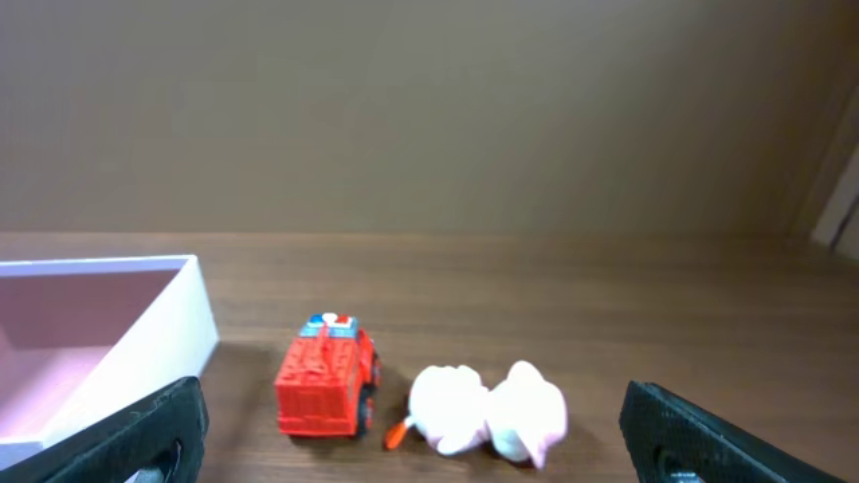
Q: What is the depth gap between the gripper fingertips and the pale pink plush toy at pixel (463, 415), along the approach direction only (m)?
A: 0.143 metres forward.
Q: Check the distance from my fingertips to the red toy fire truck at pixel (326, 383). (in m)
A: It's 0.196 metres.
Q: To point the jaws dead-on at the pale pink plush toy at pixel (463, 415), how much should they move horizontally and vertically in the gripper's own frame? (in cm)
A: Go 2.4 centimetres right and 15.5 centimetres down.
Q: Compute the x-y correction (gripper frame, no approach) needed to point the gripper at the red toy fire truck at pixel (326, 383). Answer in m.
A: Move the gripper 0.063 metres left and 0.124 metres down.
